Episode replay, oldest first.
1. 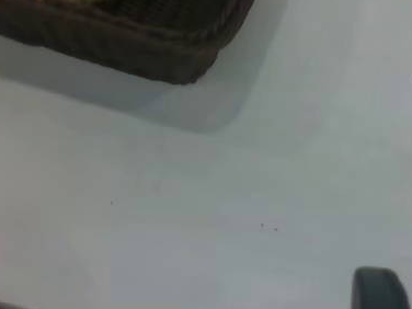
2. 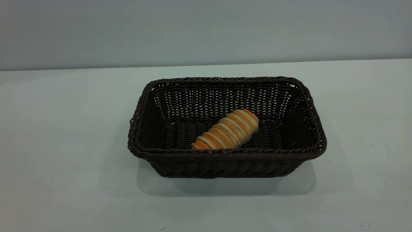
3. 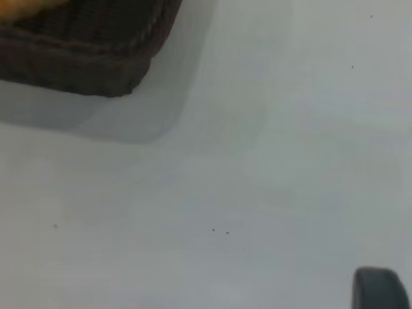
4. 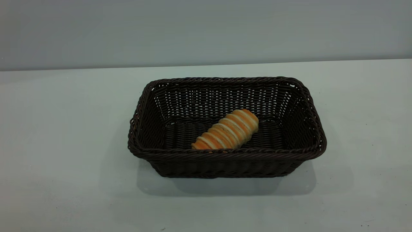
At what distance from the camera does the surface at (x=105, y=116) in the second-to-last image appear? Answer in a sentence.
Its depth is about 49.9 centimeters.
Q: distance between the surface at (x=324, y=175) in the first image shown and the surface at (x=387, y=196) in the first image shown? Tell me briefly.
Approximately 4.6 centimeters.
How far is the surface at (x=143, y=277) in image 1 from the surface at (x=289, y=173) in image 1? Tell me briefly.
About 12.7 centimeters, straight-line.
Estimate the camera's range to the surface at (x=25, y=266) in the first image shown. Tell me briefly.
44.2 centimeters.
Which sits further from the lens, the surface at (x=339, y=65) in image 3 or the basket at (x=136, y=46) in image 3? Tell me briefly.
Looks like the surface at (x=339, y=65) in image 3.
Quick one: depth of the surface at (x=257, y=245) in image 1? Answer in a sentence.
I'd say 44.9 centimeters.
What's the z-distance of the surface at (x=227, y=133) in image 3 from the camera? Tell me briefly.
Close to 49.3 centimeters.
